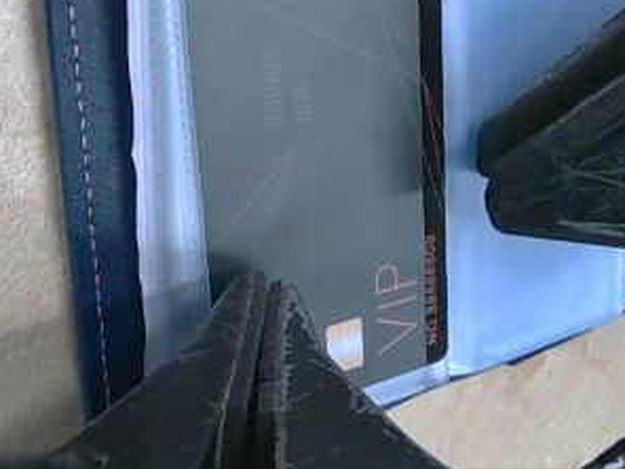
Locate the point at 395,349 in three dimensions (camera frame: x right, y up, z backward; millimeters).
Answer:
(17, -23, -171)

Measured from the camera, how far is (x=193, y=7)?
0.130m

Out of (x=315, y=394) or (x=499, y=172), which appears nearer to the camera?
(x=315, y=394)

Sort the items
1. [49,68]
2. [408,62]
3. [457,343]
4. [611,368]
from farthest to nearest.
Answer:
[611,368]
[457,343]
[408,62]
[49,68]

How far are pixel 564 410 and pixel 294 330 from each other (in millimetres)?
139

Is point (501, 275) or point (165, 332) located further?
point (501, 275)

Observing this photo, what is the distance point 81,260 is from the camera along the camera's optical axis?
5.35 inches

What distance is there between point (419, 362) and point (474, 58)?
0.065 meters

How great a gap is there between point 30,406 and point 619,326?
16.8 centimetres

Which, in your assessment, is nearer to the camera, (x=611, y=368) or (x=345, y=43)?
(x=345, y=43)

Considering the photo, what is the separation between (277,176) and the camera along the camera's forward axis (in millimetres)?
146

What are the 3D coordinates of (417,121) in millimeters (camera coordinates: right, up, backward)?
(21, 23, -162)

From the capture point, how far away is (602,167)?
0.464 ft

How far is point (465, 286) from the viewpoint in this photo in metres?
0.180

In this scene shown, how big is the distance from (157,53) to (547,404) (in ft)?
0.491

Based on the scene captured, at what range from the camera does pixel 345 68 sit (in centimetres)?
15.0

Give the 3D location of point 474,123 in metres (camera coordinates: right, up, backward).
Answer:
(0.034, 0.024, -0.173)

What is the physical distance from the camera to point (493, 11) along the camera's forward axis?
17.1cm

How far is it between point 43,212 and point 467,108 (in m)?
0.088

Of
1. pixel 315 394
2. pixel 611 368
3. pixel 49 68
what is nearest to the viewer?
pixel 315 394

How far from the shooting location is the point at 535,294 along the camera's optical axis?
19.6cm

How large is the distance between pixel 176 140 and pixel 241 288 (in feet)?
0.087

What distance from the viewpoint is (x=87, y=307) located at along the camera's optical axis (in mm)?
138
